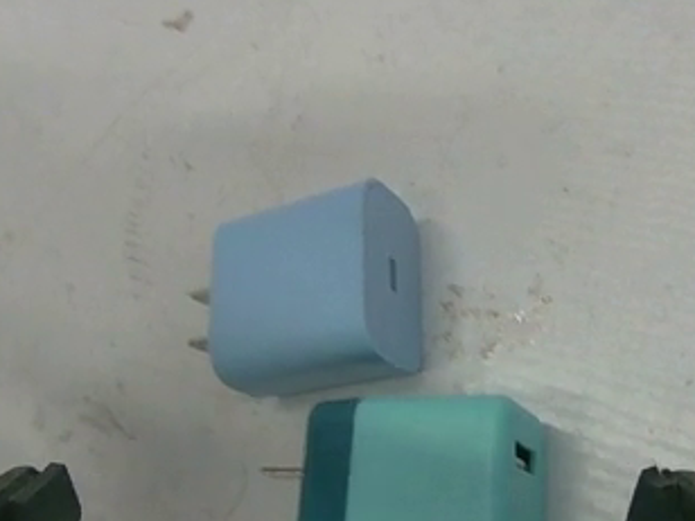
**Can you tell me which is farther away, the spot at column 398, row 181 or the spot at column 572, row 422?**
the spot at column 398, row 181

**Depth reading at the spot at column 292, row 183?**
approx. 267 millimetres

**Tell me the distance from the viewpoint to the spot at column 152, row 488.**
approx. 253 millimetres

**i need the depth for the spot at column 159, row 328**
approx. 273 millimetres

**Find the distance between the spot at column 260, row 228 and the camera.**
approx. 231 millimetres

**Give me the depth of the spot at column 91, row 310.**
approx. 290 millimetres

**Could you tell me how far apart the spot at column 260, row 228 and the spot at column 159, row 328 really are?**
approx. 59 millimetres

